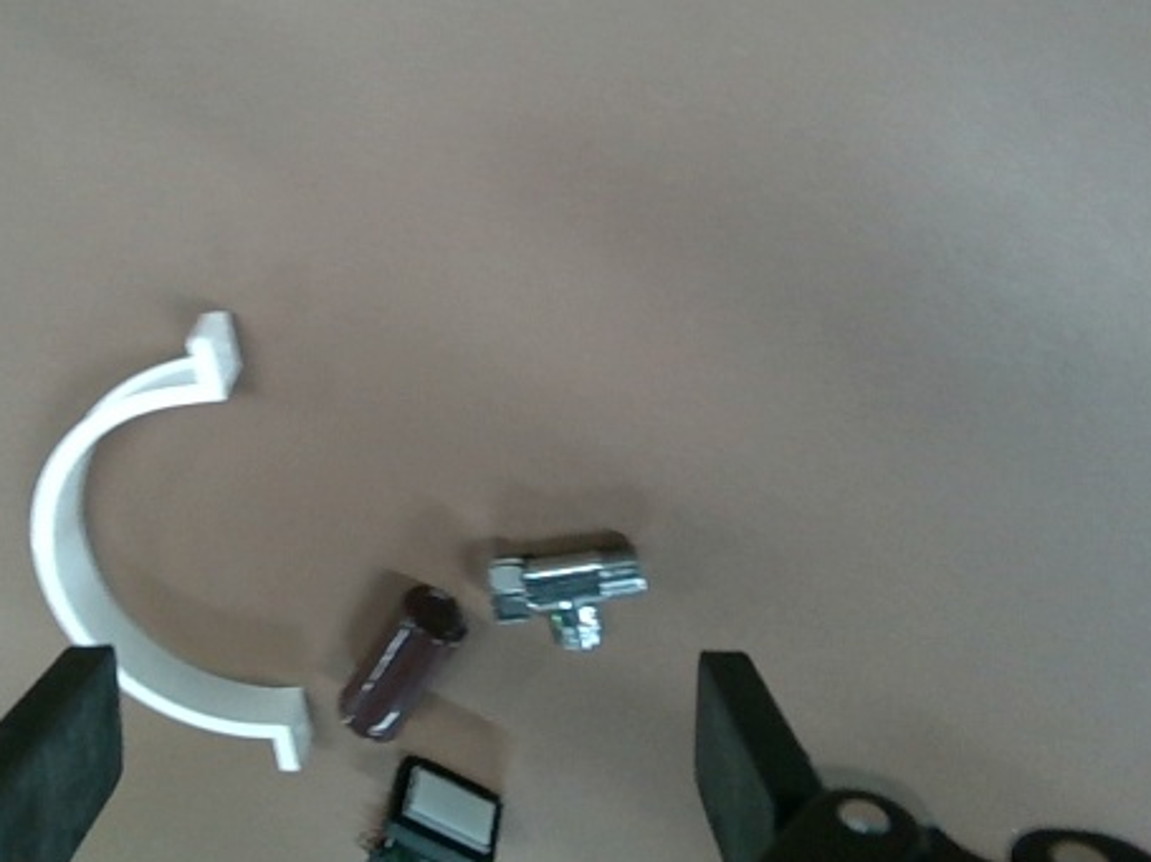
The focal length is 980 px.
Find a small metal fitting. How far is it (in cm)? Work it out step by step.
Location: (565, 587)
Endpoints: (495, 608), (641, 592)
Apparent size = √((641 - 495)² + (608 - 592)²) = 147 px
Actual size ≈ 5.6 cm
Distance from the camera = focal length × actual size / apparent size = 980 × 5.6 / 147 = 37.3 cm
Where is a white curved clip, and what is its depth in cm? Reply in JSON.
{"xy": [67, 559], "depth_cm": 39.4}
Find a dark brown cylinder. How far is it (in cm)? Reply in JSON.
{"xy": [400, 658], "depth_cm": 38.4}
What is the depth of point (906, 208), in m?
0.329
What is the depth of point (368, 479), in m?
0.385
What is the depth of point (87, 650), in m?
0.149
